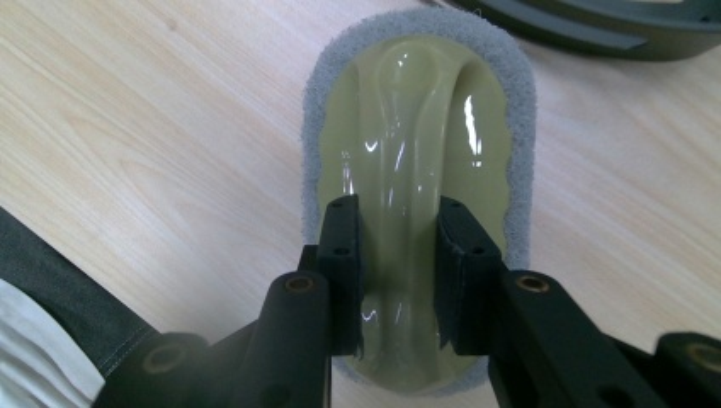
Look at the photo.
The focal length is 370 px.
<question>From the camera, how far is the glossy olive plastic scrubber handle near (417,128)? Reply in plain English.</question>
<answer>About 9.7 cm from the camera.</answer>
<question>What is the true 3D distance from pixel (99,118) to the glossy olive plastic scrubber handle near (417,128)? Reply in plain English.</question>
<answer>20.4 cm</answer>
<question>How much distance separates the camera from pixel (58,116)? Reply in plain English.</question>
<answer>Close to 21.5 cm.</answer>
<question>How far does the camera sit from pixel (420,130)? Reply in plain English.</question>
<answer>Approximately 9.7 cm.</answer>
